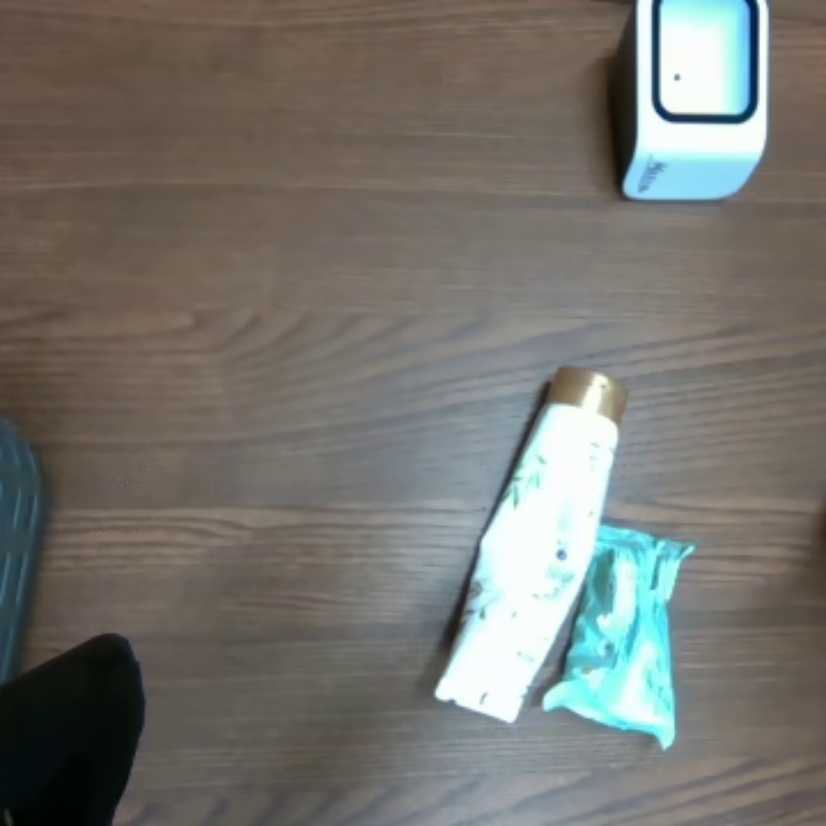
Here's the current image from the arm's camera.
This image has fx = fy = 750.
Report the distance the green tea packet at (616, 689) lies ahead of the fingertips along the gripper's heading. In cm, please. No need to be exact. about 24 cm
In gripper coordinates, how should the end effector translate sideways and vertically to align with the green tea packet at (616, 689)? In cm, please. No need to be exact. right by 5 cm and down by 26 cm
